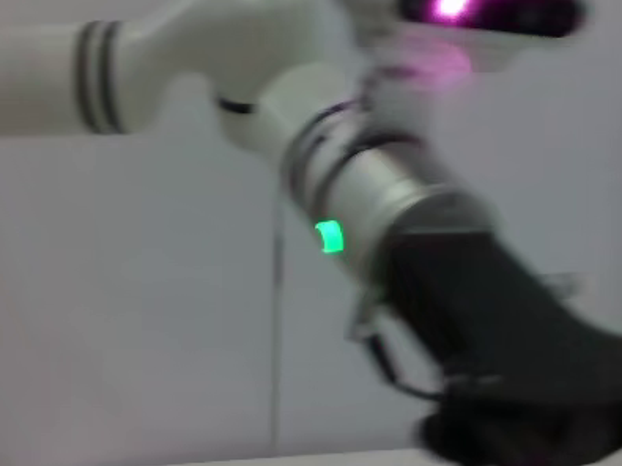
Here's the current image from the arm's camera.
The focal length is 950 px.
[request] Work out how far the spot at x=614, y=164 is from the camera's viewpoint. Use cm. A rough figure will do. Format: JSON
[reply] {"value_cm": 90}
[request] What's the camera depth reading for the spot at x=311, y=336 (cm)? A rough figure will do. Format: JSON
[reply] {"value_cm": 86}
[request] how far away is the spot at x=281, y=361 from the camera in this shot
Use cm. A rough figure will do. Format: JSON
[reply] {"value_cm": 85}
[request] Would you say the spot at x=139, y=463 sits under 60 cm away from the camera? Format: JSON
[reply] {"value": false}
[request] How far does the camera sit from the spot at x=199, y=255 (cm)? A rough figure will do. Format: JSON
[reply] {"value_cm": 82}
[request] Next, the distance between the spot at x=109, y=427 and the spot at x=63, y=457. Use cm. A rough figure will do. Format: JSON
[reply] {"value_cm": 4}
